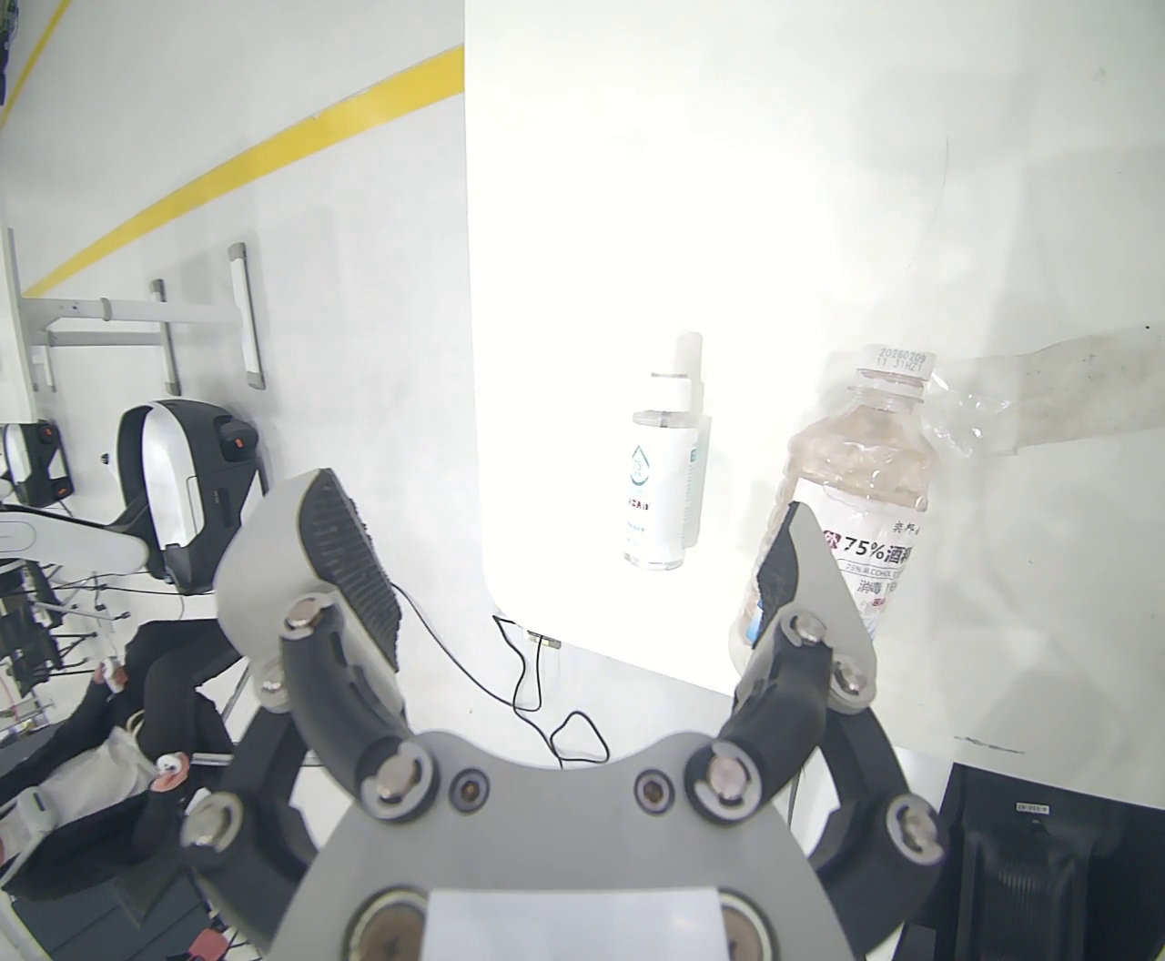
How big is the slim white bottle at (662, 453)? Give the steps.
Physical size ≈ 13.8 cm
Edges: (652, 570), (672, 345)
Apparent size = √((672 - 652)² + (570 - 345)²) = 226 px
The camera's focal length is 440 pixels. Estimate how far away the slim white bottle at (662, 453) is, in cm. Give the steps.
Distance = focal length × physical size / apparent size = 440 × 13.8 / 226 = 26.9 cm
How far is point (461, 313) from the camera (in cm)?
108.2
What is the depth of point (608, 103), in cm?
24.7
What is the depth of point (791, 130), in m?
0.210
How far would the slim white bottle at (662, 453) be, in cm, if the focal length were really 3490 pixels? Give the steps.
Distance = focal length × physical size / apparent size = 3490 × 13.8 / 226 = 213.1 cm
